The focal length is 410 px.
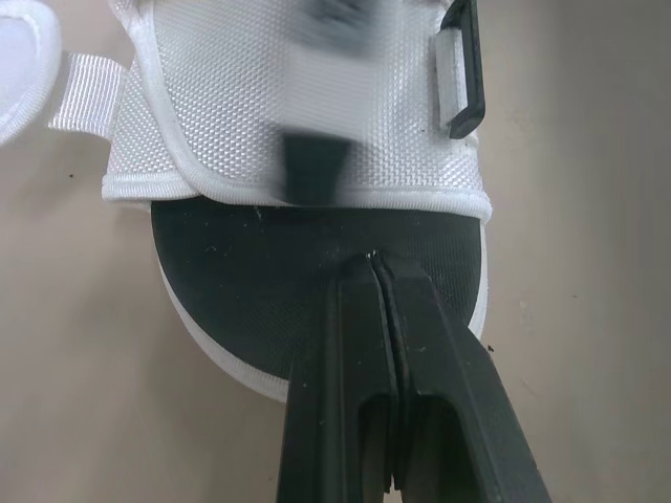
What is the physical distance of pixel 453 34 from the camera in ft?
0.326

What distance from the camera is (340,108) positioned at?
9.5 cm

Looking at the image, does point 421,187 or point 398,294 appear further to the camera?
point 421,187

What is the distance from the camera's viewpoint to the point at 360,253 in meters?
0.095

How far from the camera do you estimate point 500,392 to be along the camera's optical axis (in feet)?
0.190

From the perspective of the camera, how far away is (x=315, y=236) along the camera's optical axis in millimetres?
97

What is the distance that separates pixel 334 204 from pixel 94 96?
81mm

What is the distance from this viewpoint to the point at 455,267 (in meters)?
0.103

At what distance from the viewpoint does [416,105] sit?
3.89 inches

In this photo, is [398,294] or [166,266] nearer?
[398,294]

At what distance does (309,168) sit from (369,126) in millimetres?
17

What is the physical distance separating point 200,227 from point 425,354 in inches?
2.53

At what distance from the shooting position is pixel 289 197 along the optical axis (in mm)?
94

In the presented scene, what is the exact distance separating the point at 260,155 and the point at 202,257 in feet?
0.093

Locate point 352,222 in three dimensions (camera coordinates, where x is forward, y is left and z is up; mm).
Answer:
(97, -4, 7)

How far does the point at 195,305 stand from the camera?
9.8cm

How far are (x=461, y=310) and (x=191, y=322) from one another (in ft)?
0.218

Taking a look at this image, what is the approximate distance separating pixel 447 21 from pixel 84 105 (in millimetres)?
103

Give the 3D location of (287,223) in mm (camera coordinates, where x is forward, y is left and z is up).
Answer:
(97, 12, 7)

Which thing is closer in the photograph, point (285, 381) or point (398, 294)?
point (398, 294)

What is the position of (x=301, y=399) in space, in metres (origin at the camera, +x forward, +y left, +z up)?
(0.059, 0.005, -0.021)
